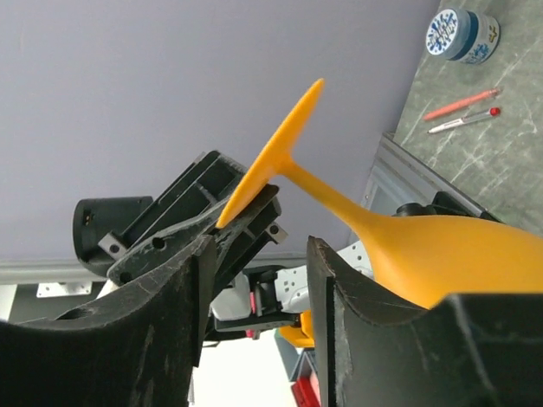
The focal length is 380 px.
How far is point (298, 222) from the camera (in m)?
0.79
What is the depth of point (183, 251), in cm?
11.5
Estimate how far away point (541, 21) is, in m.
0.44
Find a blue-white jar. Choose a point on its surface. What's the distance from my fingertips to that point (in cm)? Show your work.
Where the fingertips would meet: at (261, 244), depth ≈ 14.9 cm
Blue-white jar: at (462, 39), depth ≈ 48.3 cm
Forward = object depth - fingertip depth = 48.3 - 14.9 = 33.4 cm
Right of the fingertips ≈ 24.7 cm
Down from the fingertips ≈ -22.4 cm
Distance = √(forward² + right² + down²) = √(33.4² + 24.7² + (-22.4)²) = 47.2 cm
